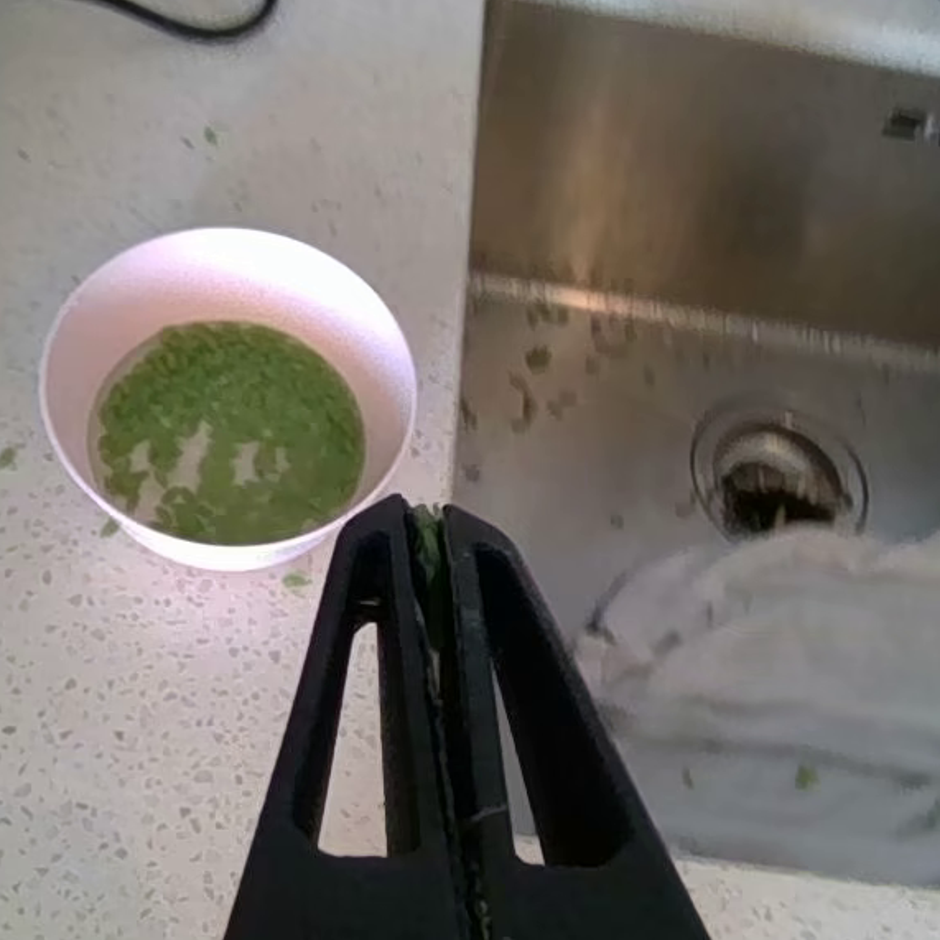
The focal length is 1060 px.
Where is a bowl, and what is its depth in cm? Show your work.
Location: (228, 300)
Edge pixels: (90, 500), (364, 283)
Apparent span = sqrt((364 - 90)^2 + (500 - 283)^2) = 350 px
Physical span: about 11.8 cm
Depth = focal length * physical span / apparent span = 1060 * 11.8 / 350 = 35.7 cm
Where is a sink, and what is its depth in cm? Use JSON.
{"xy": [797, 218], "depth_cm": 60.4}
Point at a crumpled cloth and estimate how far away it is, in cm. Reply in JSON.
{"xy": [866, 697], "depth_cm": 60.9}
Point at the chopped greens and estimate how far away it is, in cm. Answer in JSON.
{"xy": [231, 423], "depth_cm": 37.3}
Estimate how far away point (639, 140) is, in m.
0.562
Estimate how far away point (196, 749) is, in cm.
34.4
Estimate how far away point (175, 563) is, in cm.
36.5
